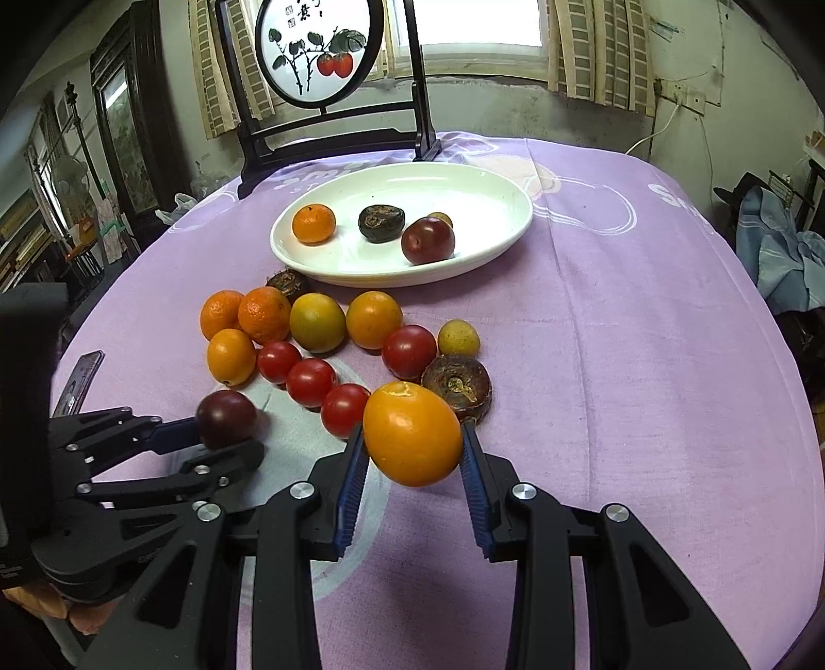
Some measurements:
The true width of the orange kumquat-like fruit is 3.2 cm.
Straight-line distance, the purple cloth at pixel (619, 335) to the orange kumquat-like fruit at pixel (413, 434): 17.6 cm.
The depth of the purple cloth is 19.0 cm.
